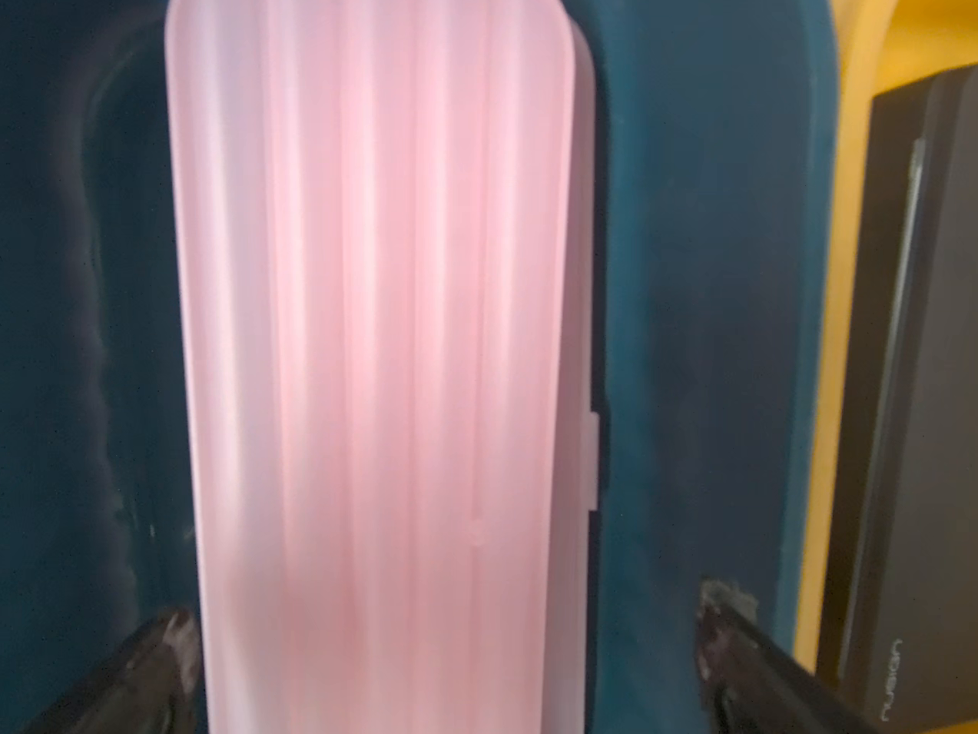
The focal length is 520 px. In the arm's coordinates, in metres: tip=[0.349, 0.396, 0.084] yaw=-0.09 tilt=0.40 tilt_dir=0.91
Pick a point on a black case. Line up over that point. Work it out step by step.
Black case: at (976, 388)
Where the gripper would land: (433, 590)
Error right in the picture ≈ 0.173 m
Error up in the picture ≈ 0.032 m
Picture right, in the arm's axes = (cos(yaw), sin(yaw)) = (cos(-0.09), sin(-0.09)) = (0.996, -0.090)
Picture up, in the arm's axes = (-sin(yaw), cos(yaw)) = (0.090, 0.996)
Move = error right × picture right + error up × picture up = 0.173 × (0.996, -0.090) + 0.032 × (0.090, 0.996) = (0.175, 0.016) m
New position = tip + move = (0.349, 0.396) + (0.175, 0.016) = (0.524, 0.412) m
Distance to move = √(0.175² + 0.016²) = 0.176 m
Already lined up (within 0.02 m)? 0.176 ≥ 0.02, so no
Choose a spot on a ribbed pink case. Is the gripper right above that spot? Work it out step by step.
Ribbed pink case: at (378, 340)
Where the gripper would land: (433, 590)
Error right in the picture ≈ -0.012 m
Error up in the picture ≈ 0.050 m
Picture right, in the arm's axes = (cos(yaw), sin(yaw)) = (cos(-0.09), sin(-0.09)) = (0.996, -0.090)
Picture up, in the arm's axes = (-sin(yaw), cos(yaw)) = (0.090, 0.996)
Move = error right × picture right + error up × picture up = -0.012 × (0.996, -0.090) + 0.050 × (0.090, 0.996) = (-0.007, 0.051) m
New position = tip + move = (0.349, 0.396) + (-0.007, 0.051) = (0.342, 0.447) m
Distance to move = √((-0.007)² + 0.051²) = 0.051 m
Lined up (within 0.02 m)? 0.051 ≥ 0.02, so no
